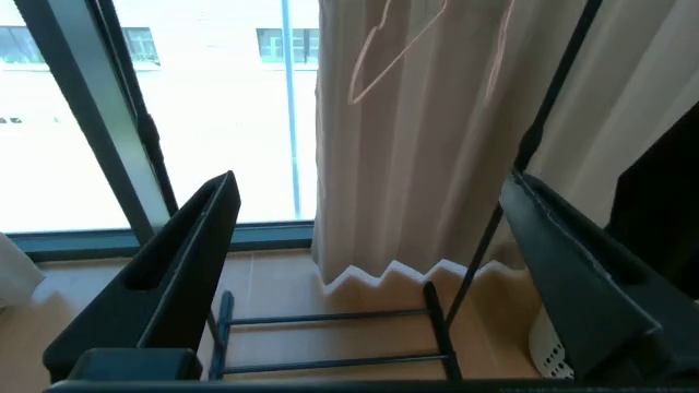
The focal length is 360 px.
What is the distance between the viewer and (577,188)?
1.145 m

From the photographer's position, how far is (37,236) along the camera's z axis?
1.365 m

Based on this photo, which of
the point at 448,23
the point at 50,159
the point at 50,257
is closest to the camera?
the point at 448,23

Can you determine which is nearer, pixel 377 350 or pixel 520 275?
pixel 377 350

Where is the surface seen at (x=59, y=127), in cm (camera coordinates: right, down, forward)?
(-89.3, -20.8, 109.2)

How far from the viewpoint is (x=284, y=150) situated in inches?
49.58

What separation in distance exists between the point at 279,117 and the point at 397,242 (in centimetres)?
61.2

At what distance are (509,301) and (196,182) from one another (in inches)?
50.07

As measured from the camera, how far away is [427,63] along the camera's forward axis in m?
0.855

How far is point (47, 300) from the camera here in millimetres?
1268

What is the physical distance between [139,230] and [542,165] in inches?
52.85

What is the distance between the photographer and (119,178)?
3.533 ft

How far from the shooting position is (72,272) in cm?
135.6

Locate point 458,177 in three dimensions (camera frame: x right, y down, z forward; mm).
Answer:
(332, -53, 1078)

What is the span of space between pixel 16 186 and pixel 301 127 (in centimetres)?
101.3

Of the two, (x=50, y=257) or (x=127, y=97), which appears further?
(x=50, y=257)

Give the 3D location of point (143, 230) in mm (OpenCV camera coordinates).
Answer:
(-706, 125, 1223)

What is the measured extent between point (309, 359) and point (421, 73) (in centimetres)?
93.8

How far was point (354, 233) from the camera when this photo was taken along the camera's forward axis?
1.241 meters

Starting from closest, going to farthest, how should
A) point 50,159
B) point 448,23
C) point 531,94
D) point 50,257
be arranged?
point 448,23
point 531,94
point 50,159
point 50,257

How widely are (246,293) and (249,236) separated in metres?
0.233

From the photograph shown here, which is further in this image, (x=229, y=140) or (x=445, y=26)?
(x=229, y=140)

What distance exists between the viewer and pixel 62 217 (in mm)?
1339
